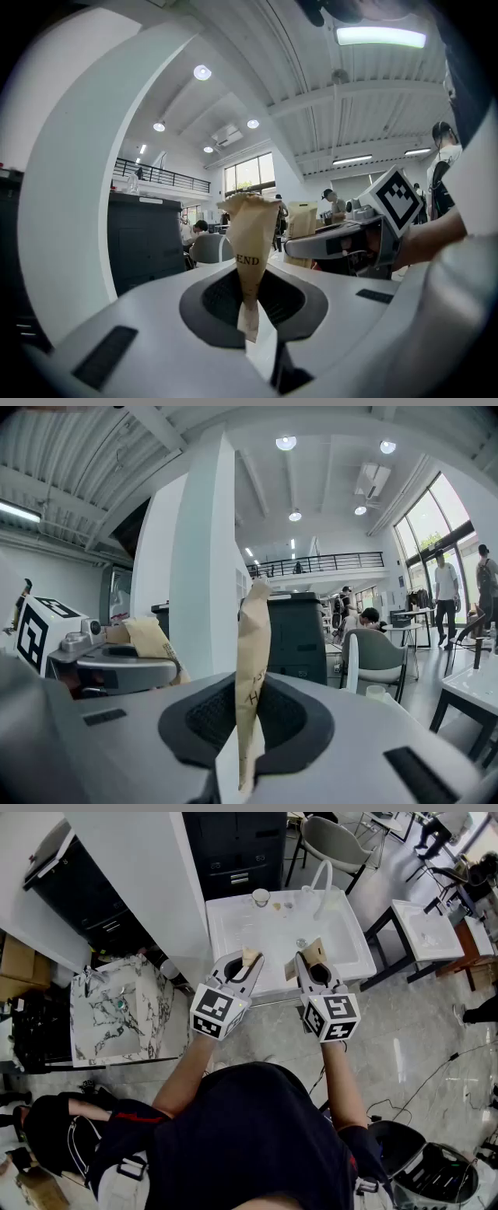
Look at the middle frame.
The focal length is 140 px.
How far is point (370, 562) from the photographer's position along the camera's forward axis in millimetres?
4615

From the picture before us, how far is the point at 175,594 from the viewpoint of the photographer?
493 mm

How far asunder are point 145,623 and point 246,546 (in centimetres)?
654.2

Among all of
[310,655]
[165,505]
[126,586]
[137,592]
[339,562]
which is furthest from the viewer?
[339,562]

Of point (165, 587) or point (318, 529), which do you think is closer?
point (165, 587)

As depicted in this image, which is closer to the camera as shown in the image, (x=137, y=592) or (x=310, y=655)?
(x=310, y=655)

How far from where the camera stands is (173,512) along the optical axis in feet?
4.183

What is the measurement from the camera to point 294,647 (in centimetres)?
74.2

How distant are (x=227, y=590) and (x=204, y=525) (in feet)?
0.939

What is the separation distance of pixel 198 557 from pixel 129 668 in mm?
454

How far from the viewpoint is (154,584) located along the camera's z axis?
1101mm

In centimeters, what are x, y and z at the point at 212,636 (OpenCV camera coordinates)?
(-12.3, 10.6, 44.4)

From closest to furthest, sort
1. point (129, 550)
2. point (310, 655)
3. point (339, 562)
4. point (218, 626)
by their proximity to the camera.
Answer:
point (218, 626), point (310, 655), point (129, 550), point (339, 562)

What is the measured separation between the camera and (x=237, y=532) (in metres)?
5.678

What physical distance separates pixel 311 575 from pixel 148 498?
5680mm

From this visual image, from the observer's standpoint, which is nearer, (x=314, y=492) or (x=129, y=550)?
(x=129, y=550)

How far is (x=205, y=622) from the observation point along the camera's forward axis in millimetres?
444

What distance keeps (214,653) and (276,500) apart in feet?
20.039

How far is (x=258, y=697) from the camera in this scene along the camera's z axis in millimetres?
91

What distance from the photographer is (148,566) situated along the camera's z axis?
1.048 meters

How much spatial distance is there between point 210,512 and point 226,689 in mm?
608

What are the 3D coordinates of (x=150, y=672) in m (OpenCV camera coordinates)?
(-0.096, 0.066, 0.108)

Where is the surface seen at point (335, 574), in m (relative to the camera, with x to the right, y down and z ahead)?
(3.626, -1.273, 5.040)
